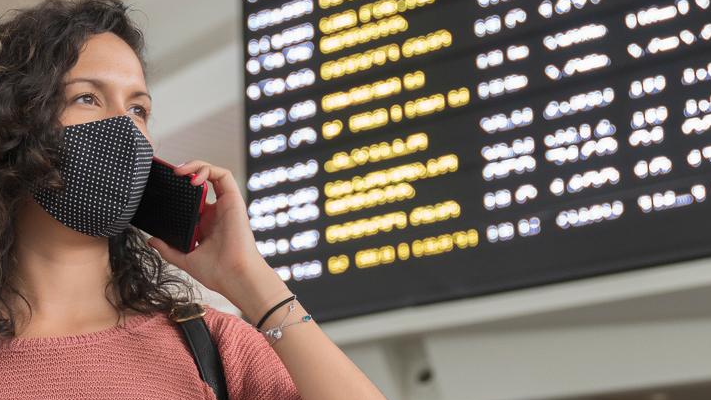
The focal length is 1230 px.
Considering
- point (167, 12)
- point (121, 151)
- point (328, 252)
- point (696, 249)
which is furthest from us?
point (167, 12)

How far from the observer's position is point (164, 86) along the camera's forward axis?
722 cm

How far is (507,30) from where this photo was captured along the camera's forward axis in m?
3.93

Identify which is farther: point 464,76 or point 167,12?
point 167,12

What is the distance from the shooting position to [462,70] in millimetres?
4017

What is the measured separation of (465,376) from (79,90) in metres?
2.77

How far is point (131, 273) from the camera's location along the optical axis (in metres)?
1.90

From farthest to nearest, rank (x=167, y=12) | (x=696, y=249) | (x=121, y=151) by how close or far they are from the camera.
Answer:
(x=167, y=12), (x=696, y=249), (x=121, y=151)

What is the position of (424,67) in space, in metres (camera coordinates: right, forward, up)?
(0.23, 4.11, 0.44)

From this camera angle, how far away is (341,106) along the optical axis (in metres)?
4.27

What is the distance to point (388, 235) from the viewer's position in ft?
13.1

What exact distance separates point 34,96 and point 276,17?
2.85m

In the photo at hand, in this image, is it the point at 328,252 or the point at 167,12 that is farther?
the point at 167,12

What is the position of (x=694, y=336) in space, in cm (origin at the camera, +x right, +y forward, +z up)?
(111, 404, -45)

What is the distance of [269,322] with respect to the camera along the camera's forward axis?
69.4 inches

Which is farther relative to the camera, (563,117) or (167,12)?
(167,12)

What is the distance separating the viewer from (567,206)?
144 inches

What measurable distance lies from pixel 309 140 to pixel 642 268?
51.1 inches

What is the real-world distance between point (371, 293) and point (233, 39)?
326 centimetres

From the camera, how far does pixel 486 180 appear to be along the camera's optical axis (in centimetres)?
384

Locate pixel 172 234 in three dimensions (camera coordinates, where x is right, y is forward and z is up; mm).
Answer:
(-282, 1891, -53)

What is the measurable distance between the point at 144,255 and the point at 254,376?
0.32 meters

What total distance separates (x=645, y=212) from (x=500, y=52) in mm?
750
